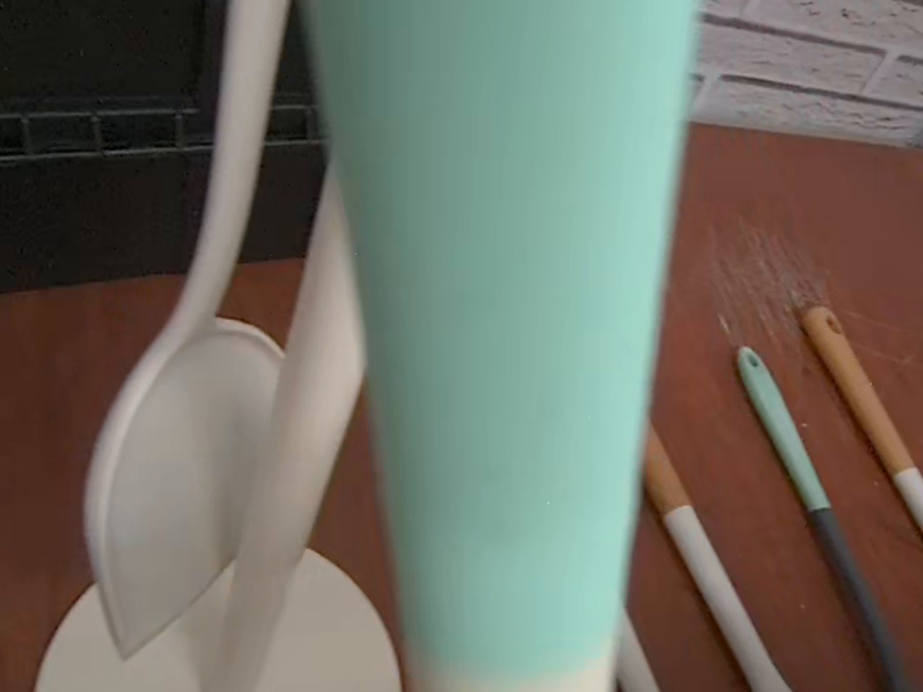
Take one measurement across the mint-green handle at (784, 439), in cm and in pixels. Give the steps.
Physical size ≈ 10.7 cm
Endpoints: (742, 348), (817, 509)
Size in pixels = √((817 - 742)² + (509 - 348)²) = 178 px
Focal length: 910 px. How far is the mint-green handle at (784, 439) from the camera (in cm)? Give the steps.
Distance from the camera = focal length · physical size / size in pixels = 910 · 10.7 / 178 = 54.7 cm
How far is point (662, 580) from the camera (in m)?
0.467
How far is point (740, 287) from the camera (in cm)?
62.9
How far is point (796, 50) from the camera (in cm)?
75.7
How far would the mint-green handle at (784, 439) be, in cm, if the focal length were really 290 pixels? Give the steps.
Distance from the camera = focal length · physical size / size in pixels = 290 · 10.7 / 178 = 17.4 cm
